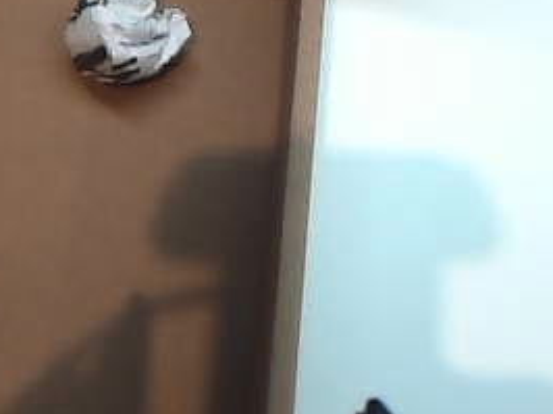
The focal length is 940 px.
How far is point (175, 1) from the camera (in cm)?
27.3
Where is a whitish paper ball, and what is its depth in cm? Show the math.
Position in the image: (123, 38)
Endpoints: (82, 0), (165, 69)
Apparent size = sqrt((165 - 82)^2 + (69 - 0)^2) = 108 px
Real size ≈ 2.9 cm
Depth = focal length * real size / apparent size = 940 * 2.9 / 108 = 25.2 cm
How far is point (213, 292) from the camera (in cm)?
24.6
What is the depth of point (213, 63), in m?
0.266
